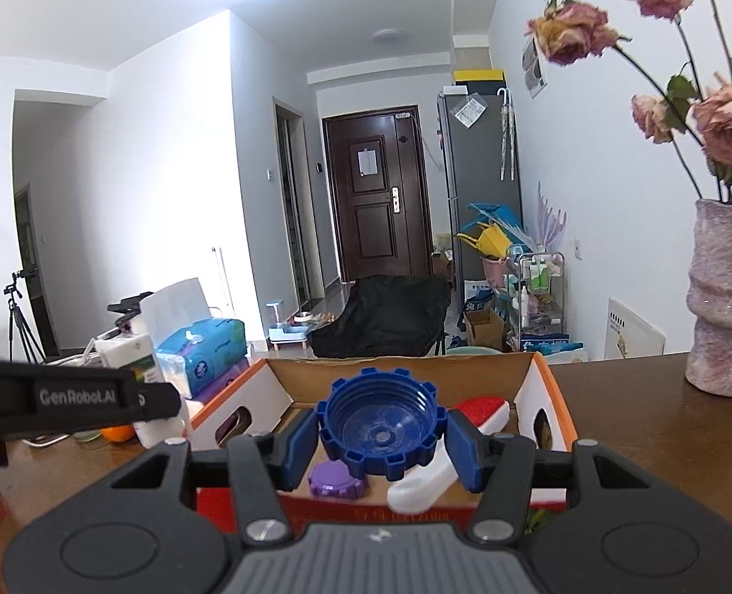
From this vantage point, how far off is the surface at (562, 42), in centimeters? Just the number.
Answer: 22.2
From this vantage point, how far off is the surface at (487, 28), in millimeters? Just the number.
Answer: 2739
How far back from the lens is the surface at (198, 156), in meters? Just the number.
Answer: 2.543
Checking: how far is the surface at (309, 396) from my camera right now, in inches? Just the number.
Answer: 18.3
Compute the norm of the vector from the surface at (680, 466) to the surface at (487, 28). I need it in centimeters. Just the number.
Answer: 368.9
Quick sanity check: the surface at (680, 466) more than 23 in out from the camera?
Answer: no
